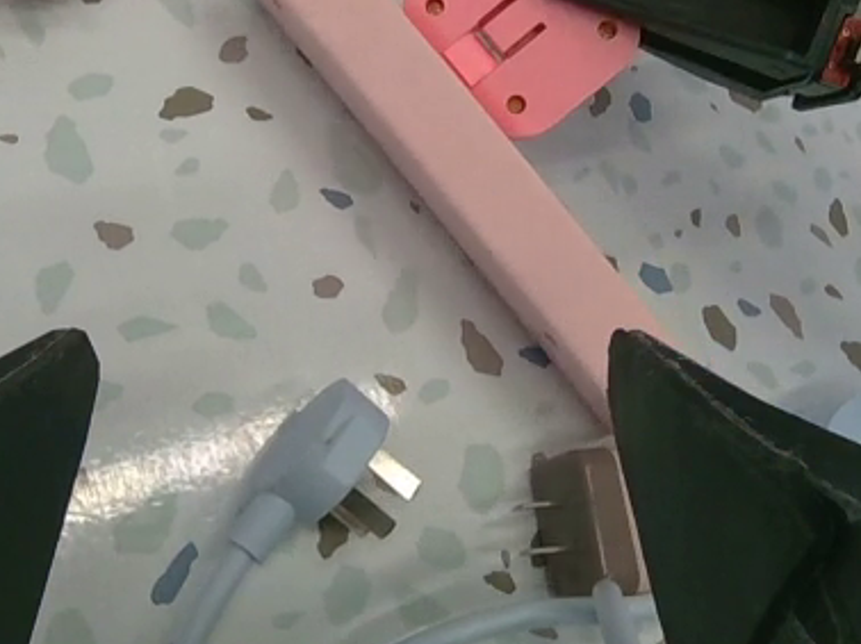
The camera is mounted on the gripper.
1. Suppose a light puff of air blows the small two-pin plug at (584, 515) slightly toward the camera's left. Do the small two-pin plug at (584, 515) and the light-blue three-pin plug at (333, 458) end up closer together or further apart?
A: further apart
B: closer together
B
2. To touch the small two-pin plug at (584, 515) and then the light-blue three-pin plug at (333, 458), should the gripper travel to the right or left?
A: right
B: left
B
